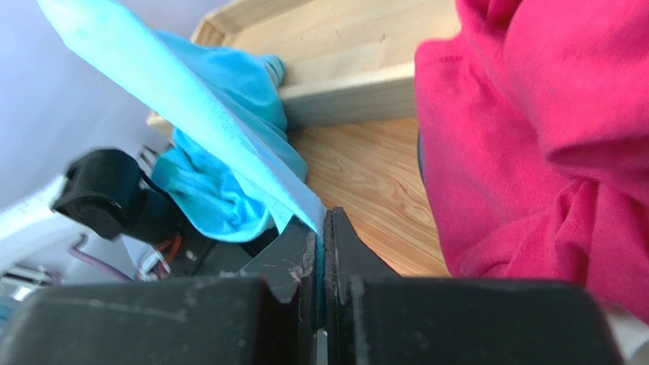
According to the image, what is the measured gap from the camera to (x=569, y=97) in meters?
0.083

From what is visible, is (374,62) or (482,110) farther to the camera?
(374,62)

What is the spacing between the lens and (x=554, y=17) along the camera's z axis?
0.293 ft

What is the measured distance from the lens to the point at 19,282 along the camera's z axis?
71.0 cm

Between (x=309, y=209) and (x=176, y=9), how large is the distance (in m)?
0.734

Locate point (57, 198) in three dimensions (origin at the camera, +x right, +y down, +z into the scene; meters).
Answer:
(-0.288, 0.017, 0.433)

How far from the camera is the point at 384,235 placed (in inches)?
12.61

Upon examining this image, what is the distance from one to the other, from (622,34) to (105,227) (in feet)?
1.584

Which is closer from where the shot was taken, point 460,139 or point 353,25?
point 460,139

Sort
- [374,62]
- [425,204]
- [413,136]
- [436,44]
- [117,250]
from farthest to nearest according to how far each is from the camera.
1. [117,250]
2. [374,62]
3. [413,136]
4. [425,204]
5. [436,44]

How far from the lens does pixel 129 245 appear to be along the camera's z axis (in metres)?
0.610

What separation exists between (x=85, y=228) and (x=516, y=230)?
472 millimetres

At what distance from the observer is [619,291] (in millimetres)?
101

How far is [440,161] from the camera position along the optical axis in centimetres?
18.1

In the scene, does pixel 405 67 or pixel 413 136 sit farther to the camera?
pixel 413 136

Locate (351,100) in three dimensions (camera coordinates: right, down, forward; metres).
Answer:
(0.025, -0.075, 0.370)

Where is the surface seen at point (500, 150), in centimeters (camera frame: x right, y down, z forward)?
(6.7, -1.2, 15.2)

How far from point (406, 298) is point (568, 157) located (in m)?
0.072

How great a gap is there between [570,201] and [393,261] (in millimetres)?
201

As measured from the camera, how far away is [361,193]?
357mm

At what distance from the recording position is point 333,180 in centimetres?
38.7

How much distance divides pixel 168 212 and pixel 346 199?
25.6 centimetres

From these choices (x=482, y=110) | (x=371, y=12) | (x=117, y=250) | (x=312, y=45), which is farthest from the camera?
(x=117, y=250)
